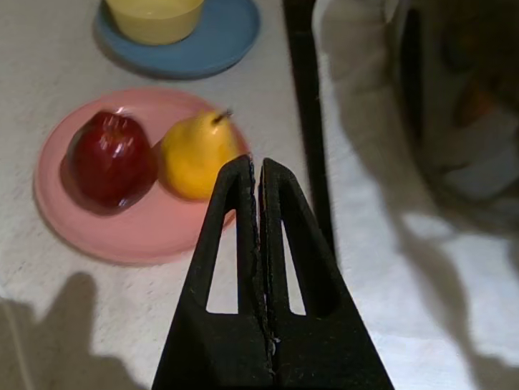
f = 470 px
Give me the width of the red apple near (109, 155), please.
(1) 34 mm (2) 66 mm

(2) 66 mm

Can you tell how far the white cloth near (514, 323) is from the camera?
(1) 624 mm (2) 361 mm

(2) 361 mm

